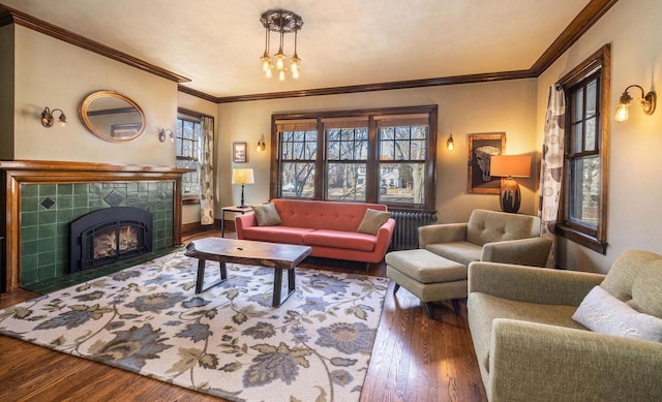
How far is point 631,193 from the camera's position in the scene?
228cm

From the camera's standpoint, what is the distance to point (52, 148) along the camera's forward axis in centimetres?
336

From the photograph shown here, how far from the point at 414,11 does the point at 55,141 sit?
12.8 ft

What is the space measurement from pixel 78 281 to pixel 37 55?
7.75 feet

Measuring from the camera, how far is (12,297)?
9.43 ft

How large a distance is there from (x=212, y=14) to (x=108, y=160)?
2.31 m

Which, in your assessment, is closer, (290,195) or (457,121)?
(457,121)

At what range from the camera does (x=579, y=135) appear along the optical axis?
3.21 m

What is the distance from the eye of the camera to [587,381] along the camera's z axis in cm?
114

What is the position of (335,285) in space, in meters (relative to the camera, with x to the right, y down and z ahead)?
(0.05, 0.92, 3.38)

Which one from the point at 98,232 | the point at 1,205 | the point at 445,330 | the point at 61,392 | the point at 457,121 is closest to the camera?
the point at 61,392

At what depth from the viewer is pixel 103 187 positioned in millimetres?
3865

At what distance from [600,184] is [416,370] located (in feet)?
7.32

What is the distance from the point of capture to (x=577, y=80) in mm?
3090

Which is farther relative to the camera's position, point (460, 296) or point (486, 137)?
point (486, 137)

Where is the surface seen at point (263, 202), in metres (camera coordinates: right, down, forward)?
(-1.27, 0.02, 5.86)

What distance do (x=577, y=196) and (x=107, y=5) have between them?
4.94 m

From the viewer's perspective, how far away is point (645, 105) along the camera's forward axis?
2.08 meters

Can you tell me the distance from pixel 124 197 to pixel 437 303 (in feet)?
13.3

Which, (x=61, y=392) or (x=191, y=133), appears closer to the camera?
(x=61, y=392)

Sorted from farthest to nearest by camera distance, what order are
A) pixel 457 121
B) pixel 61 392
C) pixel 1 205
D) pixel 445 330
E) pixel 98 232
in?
pixel 457 121 > pixel 98 232 > pixel 1 205 > pixel 445 330 > pixel 61 392

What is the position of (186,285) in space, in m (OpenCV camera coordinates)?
(-1.50, 0.88, 3.25)

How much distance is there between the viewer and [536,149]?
4258 millimetres
